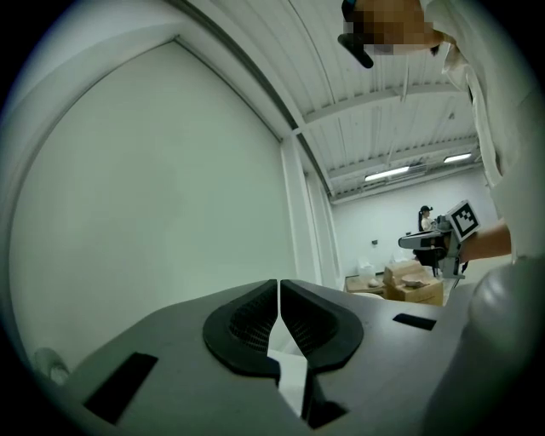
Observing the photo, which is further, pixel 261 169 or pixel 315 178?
pixel 315 178

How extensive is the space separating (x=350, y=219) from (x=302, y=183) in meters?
3.258

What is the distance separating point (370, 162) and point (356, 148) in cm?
64.2

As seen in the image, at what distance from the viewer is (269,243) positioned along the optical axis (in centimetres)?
84.3

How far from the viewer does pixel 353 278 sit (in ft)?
5.881

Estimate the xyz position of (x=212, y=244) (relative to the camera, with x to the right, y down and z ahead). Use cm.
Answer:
(-24.5, 10.8, 48.0)

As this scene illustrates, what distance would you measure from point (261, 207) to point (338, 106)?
1.764 meters

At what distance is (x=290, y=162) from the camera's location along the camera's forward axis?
1.434m

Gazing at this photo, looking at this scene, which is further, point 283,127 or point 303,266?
point 283,127

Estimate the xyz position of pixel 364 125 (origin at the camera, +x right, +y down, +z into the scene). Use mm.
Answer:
(1518, -1546, 1602)

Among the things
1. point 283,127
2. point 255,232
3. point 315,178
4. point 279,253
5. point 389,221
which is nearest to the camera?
point 255,232

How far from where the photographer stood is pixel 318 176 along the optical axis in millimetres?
2563

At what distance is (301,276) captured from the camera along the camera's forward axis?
1124 mm

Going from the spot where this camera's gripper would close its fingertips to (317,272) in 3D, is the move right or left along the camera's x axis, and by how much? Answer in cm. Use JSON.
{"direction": "right", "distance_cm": 40.0}

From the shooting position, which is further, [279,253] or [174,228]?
[279,253]

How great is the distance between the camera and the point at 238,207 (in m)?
0.660

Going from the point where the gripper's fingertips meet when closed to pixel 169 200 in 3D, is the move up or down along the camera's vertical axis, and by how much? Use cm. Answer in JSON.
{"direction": "up", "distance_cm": 11.3}

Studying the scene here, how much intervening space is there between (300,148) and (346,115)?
81.9 centimetres

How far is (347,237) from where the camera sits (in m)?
3.734

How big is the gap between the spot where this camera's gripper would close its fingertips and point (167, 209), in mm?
448

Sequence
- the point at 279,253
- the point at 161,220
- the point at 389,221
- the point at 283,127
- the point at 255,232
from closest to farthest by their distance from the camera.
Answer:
the point at 161,220 → the point at 255,232 → the point at 279,253 → the point at 283,127 → the point at 389,221

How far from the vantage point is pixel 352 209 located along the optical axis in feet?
12.464

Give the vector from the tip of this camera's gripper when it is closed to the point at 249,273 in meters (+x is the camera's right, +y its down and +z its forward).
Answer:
(-0.134, 0.232, 0.508)

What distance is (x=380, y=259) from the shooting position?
3.107 m

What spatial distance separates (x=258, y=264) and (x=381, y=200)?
4498 mm

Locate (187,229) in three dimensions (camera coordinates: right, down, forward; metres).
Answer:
(-0.307, 0.041, 0.408)

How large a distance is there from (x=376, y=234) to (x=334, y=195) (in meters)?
1.818
